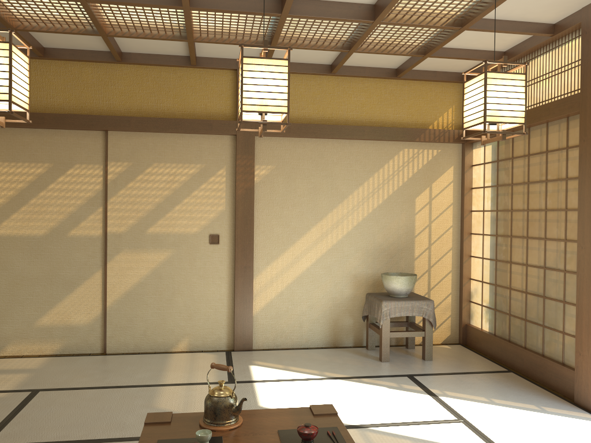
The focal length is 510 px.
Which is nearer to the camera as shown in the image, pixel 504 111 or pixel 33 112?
pixel 504 111

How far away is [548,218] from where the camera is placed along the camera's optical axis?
437 cm

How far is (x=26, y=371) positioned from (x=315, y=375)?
2.53 metres

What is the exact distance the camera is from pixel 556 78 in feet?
14.0

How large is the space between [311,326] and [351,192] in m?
1.50

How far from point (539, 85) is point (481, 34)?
27.1 inches

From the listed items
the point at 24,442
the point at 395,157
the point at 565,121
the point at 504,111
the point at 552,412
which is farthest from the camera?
the point at 395,157

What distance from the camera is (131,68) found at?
16.8 ft

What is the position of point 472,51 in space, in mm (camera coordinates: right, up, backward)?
(1677, 1612, -4837)

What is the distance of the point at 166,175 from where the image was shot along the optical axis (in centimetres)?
520

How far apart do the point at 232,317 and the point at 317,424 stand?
2.83 meters

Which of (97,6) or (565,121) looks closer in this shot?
(97,6)

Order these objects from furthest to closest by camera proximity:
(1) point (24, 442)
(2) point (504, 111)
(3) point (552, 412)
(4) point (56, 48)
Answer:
(4) point (56, 48) > (3) point (552, 412) > (1) point (24, 442) > (2) point (504, 111)

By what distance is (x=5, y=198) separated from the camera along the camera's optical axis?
4.98m

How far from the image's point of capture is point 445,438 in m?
3.24

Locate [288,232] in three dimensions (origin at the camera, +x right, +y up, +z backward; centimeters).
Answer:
(-7, -11, -540)

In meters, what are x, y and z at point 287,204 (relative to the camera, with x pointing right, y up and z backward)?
(-0.08, 0.18, -5.40)

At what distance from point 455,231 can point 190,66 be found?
3344 mm

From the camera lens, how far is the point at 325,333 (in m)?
5.49

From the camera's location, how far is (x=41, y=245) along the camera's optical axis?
5.04 metres

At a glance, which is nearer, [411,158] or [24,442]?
[24,442]

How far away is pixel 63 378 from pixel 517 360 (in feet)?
13.2

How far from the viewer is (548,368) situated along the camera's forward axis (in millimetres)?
4274
